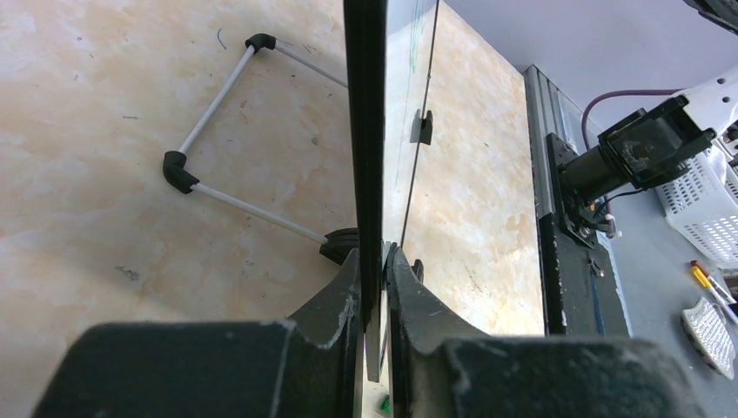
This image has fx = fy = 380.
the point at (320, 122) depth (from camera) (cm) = 29.9
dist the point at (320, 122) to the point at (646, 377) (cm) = 28.7
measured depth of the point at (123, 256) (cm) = 17.6
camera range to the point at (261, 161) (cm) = 24.8
